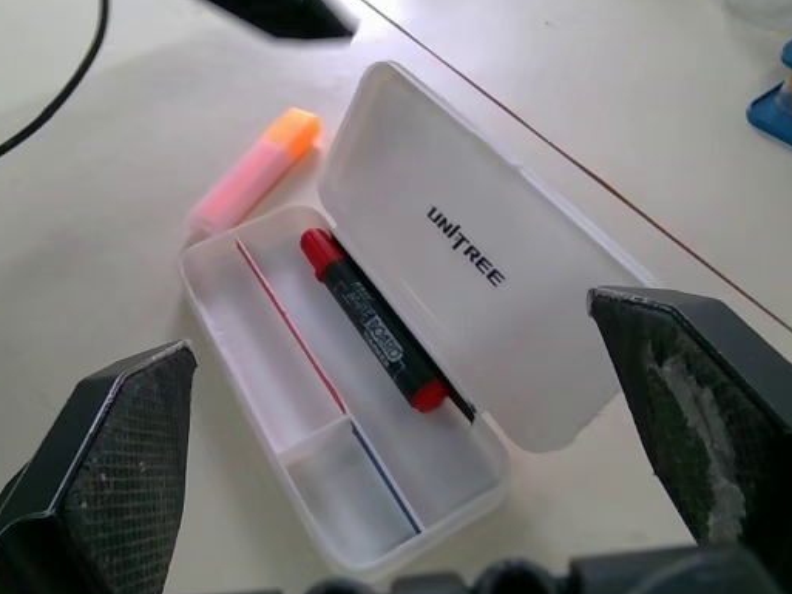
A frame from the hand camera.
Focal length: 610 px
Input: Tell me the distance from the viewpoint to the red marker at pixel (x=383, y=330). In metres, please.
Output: about 0.295 metres
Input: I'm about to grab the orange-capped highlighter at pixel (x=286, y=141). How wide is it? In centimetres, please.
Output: about 2.6 centimetres
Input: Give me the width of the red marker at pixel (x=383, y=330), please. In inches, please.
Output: about 0.8 inches
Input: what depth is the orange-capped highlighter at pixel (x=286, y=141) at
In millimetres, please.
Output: about 385 millimetres
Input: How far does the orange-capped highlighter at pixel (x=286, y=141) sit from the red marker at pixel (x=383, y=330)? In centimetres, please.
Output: about 15.8 centimetres
